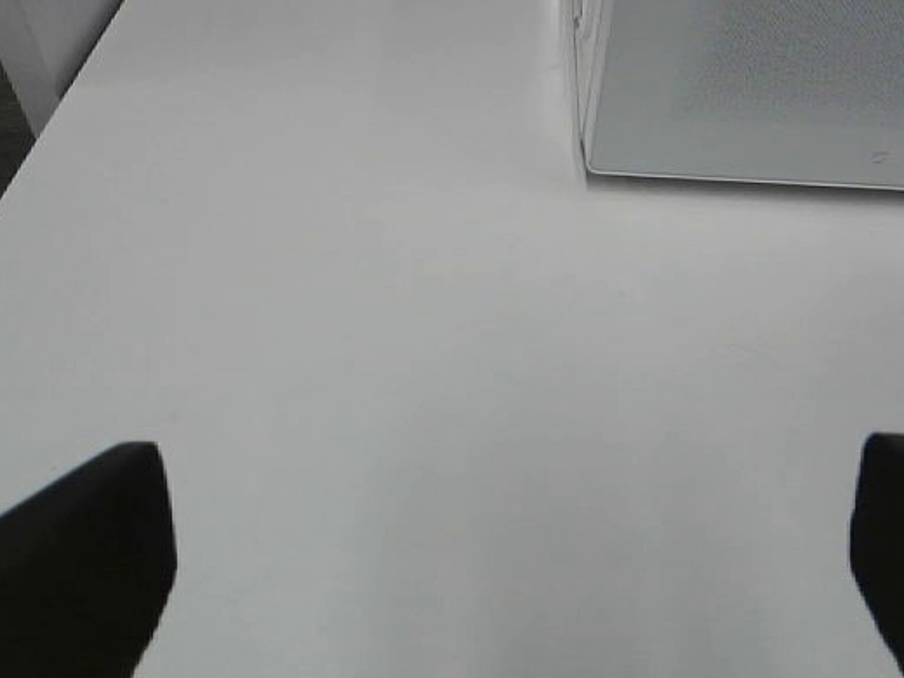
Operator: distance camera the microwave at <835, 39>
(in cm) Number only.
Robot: 42.9
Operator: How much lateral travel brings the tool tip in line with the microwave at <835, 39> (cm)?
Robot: right 16.2
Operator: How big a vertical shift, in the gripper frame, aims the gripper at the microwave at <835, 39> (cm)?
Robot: up 3.1
